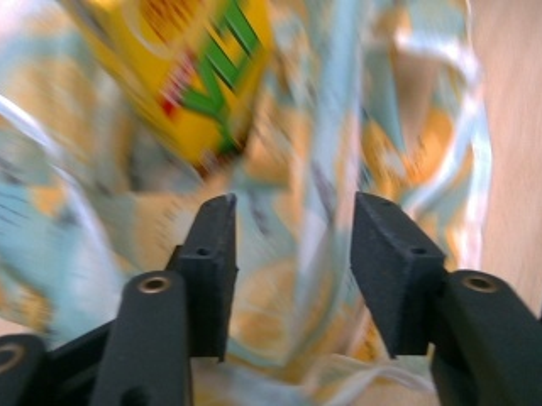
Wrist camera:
Point x=222, y=224 sits 86 millimetres from the camera.
Looking at point x=371, y=342 and point x=188, y=249, the one further back is point x=371, y=342.
Relative to the camera, point x=305, y=357 sits at a depth of 142 millimetres.
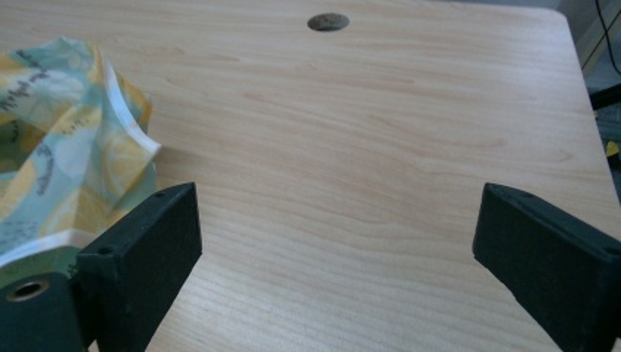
Point x=526, y=176 sits 207 millimetres from the camera.
Looking at point x=257, y=112 and point x=242, y=288, the one further back is point x=257, y=112.
Relative to the camera, point x=277, y=244 sits at a depth of 190 millimetres.
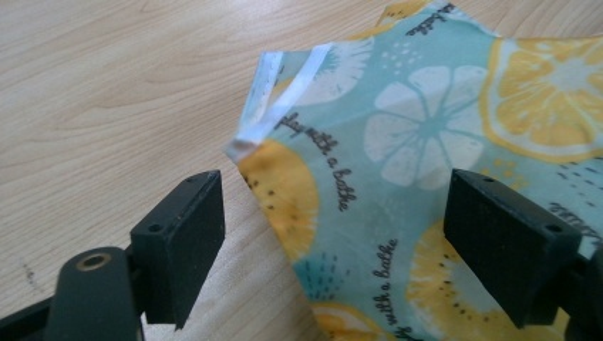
Point x=90, y=90 sits 175 millimetres from the camera.
Looking at point x=113, y=164 and point x=71, y=26, the one further back is point x=71, y=26.
Relative to the camera, point x=198, y=91 sits at a depth of 182 millimetres.
